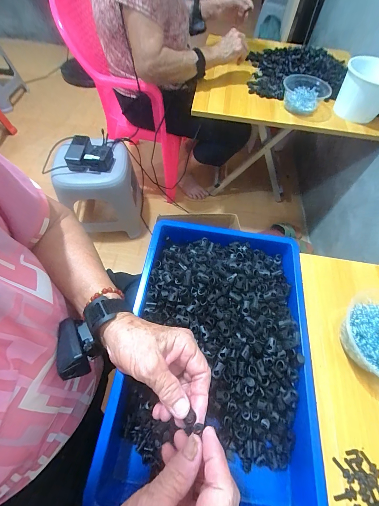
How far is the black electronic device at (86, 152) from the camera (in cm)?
83.7
